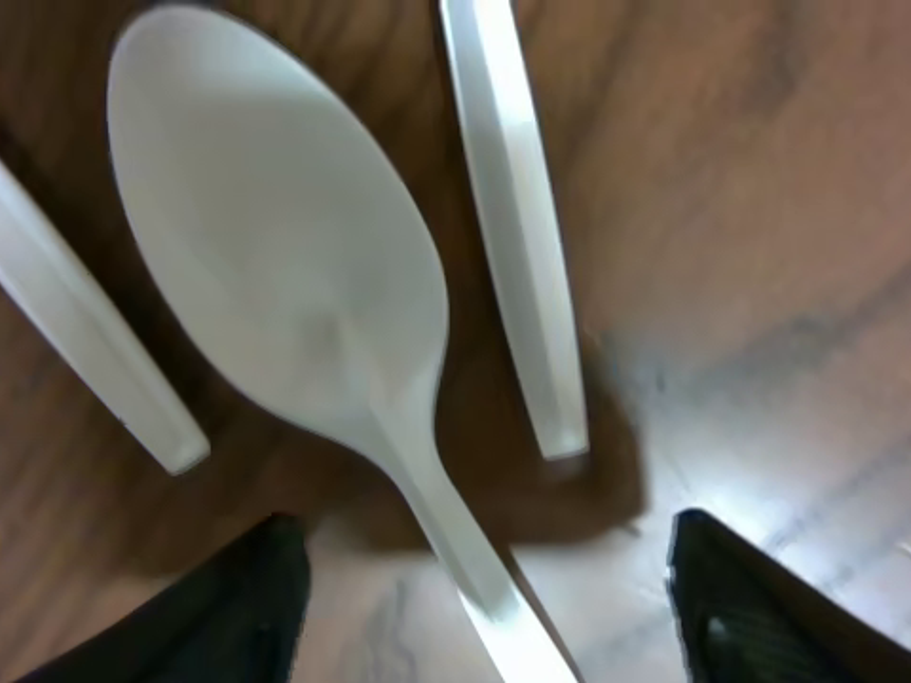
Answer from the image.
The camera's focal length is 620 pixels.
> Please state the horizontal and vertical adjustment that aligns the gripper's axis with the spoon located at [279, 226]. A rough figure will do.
Left 3 centimeters and up 5 centimeters
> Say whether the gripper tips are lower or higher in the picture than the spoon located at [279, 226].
Lower
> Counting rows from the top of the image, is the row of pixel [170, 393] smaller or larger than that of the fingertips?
Smaller
